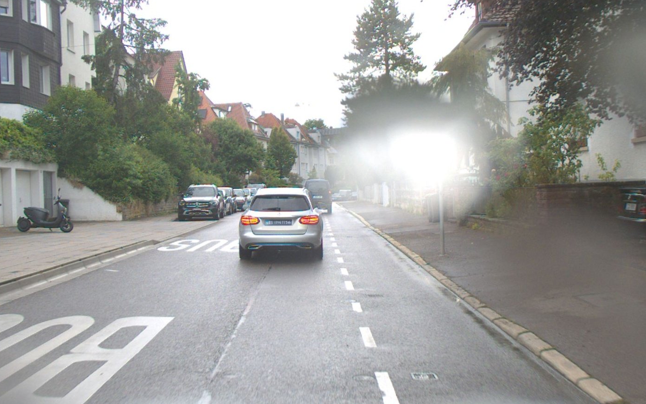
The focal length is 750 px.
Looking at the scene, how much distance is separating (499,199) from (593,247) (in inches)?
217

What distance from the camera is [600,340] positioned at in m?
6.72

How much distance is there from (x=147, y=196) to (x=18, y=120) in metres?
9.01

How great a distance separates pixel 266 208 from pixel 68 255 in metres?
3.84

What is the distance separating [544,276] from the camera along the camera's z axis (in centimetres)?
1061

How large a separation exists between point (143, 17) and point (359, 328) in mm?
36338

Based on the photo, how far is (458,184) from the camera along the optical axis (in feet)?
75.4

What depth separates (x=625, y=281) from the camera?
9.45 meters

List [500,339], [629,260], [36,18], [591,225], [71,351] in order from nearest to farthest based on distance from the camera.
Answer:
1. [71,351]
2. [500,339]
3. [629,260]
4. [591,225]
5. [36,18]

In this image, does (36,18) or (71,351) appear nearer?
(71,351)

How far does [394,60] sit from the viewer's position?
60873mm

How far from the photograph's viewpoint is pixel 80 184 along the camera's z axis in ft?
111

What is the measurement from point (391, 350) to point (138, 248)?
38.5 feet

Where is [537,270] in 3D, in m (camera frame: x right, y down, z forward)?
(3.21, 0.97, 11.19)

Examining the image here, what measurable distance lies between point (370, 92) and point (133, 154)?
30.7 m

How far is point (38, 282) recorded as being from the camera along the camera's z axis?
11232 millimetres

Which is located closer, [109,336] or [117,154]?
[109,336]

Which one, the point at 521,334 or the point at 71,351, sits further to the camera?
the point at 521,334

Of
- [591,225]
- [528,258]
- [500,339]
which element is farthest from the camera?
[591,225]

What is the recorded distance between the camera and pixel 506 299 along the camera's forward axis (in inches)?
369

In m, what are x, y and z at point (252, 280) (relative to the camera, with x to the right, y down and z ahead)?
(-1.12, 1.19, 12.01)

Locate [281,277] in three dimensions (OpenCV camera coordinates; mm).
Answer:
(-686, 1180, 12379)

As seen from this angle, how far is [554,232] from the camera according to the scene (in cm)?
1427
